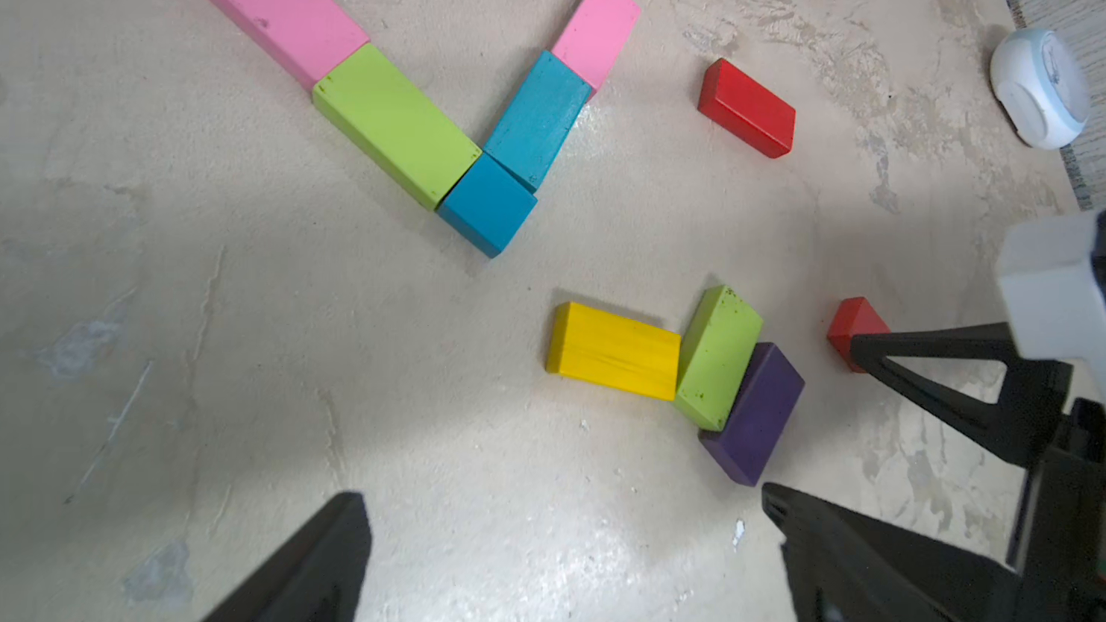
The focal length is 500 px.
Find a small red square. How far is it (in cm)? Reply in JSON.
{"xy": [856, 320], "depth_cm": 29.1}
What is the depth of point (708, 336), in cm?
24.3
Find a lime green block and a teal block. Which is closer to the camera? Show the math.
Lime green block: at (369, 99), depth ≈ 19.2 cm
Teal block: at (548, 103), depth ≈ 23.0 cm
Depths: 19.2 < 23.0
Closer: lime green block
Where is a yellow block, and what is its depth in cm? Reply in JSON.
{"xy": [613, 351], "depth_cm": 21.6}
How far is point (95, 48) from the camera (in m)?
0.169
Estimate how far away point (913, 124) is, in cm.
39.5
